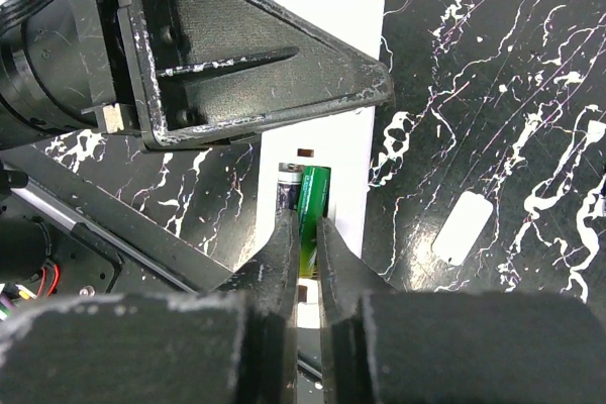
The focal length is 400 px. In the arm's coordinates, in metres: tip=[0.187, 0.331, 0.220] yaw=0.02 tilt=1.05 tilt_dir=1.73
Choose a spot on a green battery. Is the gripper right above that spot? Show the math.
Green battery: at (314, 198)
Going straight down, the gripper lands at: (313, 229)
Error right in the picture ~ 0.001 m
Error up in the picture ~ 0.011 m
Picture right, in the arm's axes = (cos(yaw), sin(yaw)) = (cos(0.02), sin(0.02)) = (1.000, 0.020)
Picture up, in the arm's axes = (-sin(yaw), cos(yaw)) = (-0.020, 1.000)
Move = error right * picture right + error up * picture up = 0.001 * (1.000, 0.020) + 0.011 * (-0.020, 1.000) = (0.001, 0.011) m
Goal = tip + move = (0.187, 0.331) + (0.001, 0.011) = (0.188, 0.342) m
Distance to move = sqrt(0.001**2 + 0.011**2) = 0.011 m
Lined up (within 0.02 m)? 0.011 < 0.02, so yes
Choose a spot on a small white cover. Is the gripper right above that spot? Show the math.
Small white cover: at (463, 228)
Going straight down, the gripper lands at: (313, 229)
Error right in the picture ~ 0.076 m
Error up in the picture ~ 0.005 m
Picture right, in the arm's axes = (cos(yaw), sin(yaw)) = (cos(0.02), sin(0.02)) = (1.000, 0.020)
Picture up, in the arm's axes = (-sin(yaw), cos(yaw)) = (-0.020, 1.000)
Move = error right * picture right + error up * picture up = 0.076 * (1.000, 0.020) + 0.005 * (-0.020, 1.000) = (0.076, 0.007) m
Goal = tip + move = (0.187, 0.331) + (0.076, 0.007) = (0.263, 0.338) m
Distance to move = sqrt(0.076**2 + 0.007**2) = 0.076 m
Lined up (within 0.02 m)? 0.076 >= 0.02, so no
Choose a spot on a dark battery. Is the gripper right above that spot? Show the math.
Dark battery: at (288, 186)
Going straight down, the gripper lands at: (313, 229)
Error right in the picture ~ -0.010 m
Error up in the picture ~ 0.016 m
Picture right, in the arm's axes = (cos(yaw), sin(yaw)) = (cos(0.02), sin(0.02)) = (1.000, 0.020)
Picture up, in the arm's axes = (-sin(yaw), cos(yaw)) = (-0.020, 1.000)
Move = error right * picture right + error up * picture up = -0.010 * (1.000, 0.020) + 0.016 * (-0.020, 1.000) = (-0.010, 0.016) m
Goal = tip + move = (0.187, 0.331) + (-0.010, 0.016) = (0.177, 0.347) m
Distance to move = sqrt((-0.010)**2 + 0.016**2) = 0.019 m
Lined up (within 0.02 m)? 0.019 < 0.02, so yes
